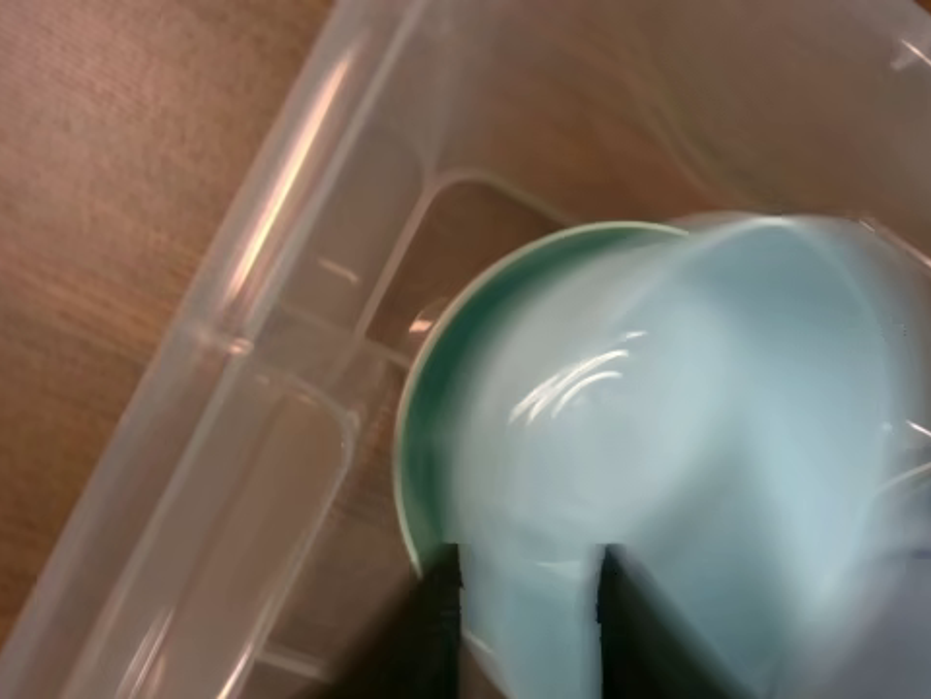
Input: From the camera's perspective on the wrist, up or down to point at the container at (491, 123)?
[A] up [B] down
Output: [A]
Input: Is the container at (491, 123) left or right of the gripper, and by how much (m)?
Output: 0.014 meters left
Input: How much farther forward along the gripper's pointing direction is the container at (491, 123) than the fingertips?
[A] 0.097 meters [B] 0.157 meters
Output: [B]
